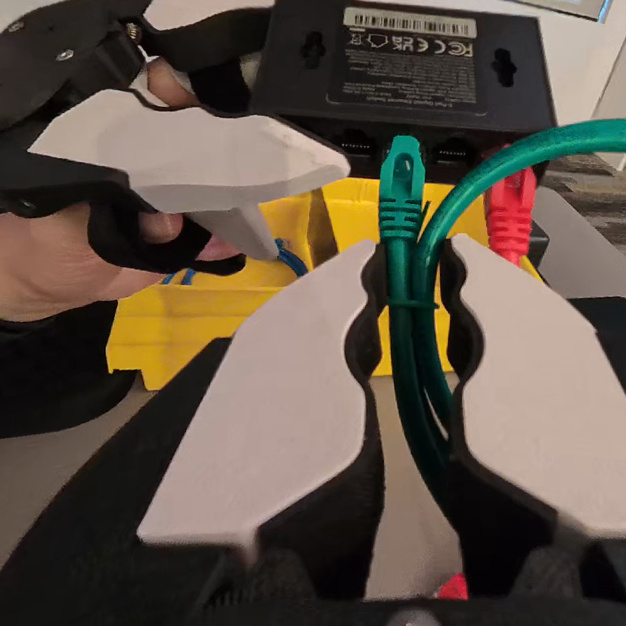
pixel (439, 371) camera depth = 12.8 centimeters
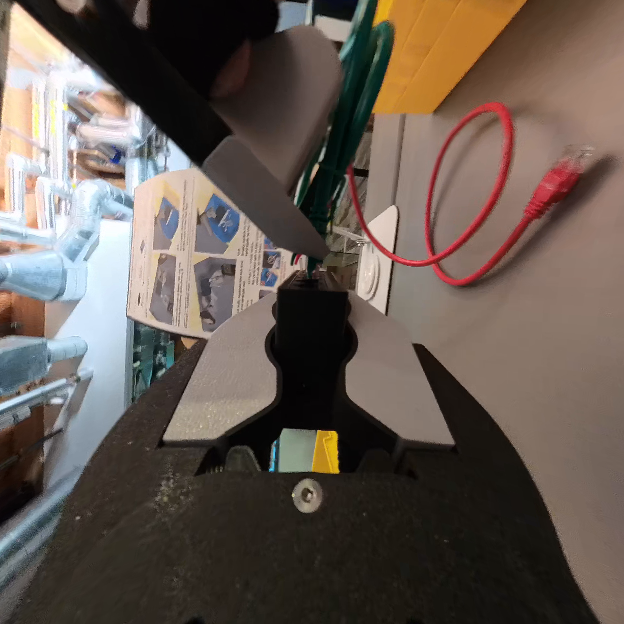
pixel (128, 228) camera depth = 252.6 centimeters
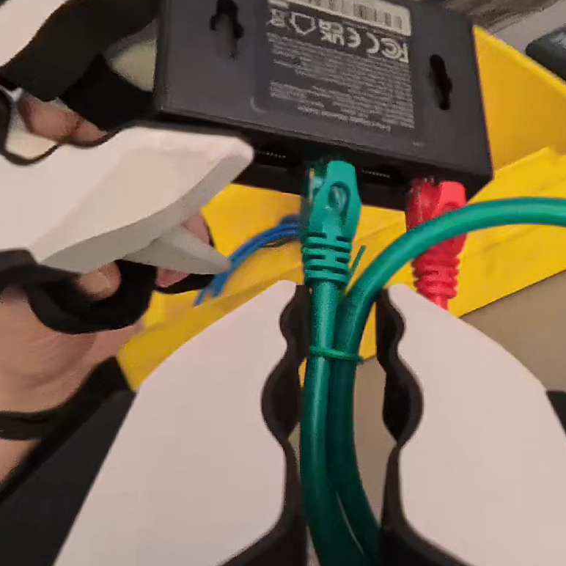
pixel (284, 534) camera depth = 7.1 centimeters
